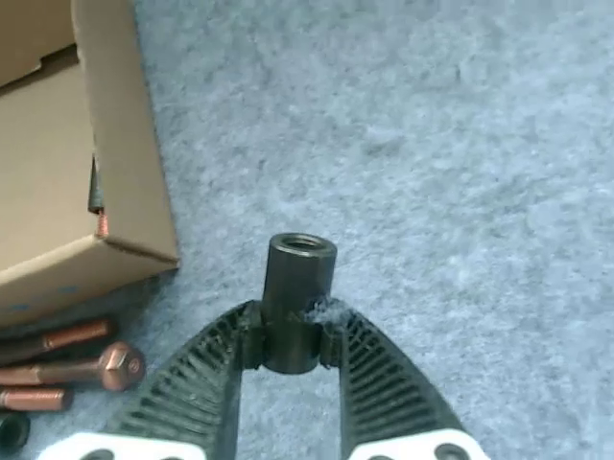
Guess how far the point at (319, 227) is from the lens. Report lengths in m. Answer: I'd estimate 0.179 m.
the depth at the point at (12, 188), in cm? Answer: About 22.1 cm.
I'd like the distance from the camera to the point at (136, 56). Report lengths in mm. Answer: That's 215 mm.
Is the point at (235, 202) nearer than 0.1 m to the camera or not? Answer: no
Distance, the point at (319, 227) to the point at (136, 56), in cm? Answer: Looks like 12.9 cm.
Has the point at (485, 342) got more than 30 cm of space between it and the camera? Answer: no
